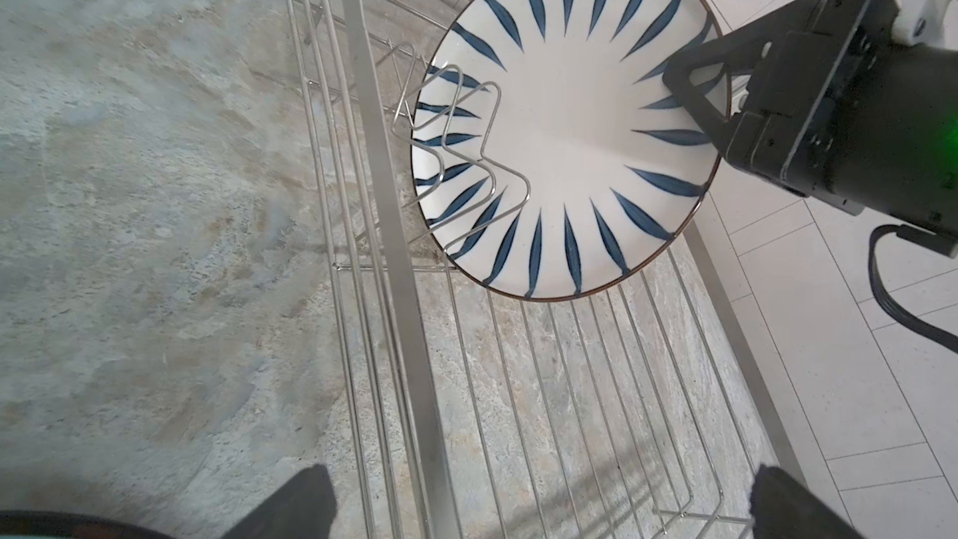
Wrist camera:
### Along the tool's pointing axis, how far past the tip is the navy-petal plate at pixel (560, 44)?
[A] 6.2 inches
[B] 9.4 inches
[B] 9.4 inches

### does the gripper's pointing line pass within 1.2 inches of the navy-petal plate at pixel (560, 44)
[A] No
[B] Yes
[A] No

### In this picture, the dish rack at pixel (560, 437) is left of the gripper or right?
[A] left
[B] right
[B] right

### How far in front of the end effector tip, along its axis, is the dish rack at pixel (560, 437)?
[A] 6.6 inches
[B] 3.5 inches
[C] 1.8 inches
[A] 6.6 inches

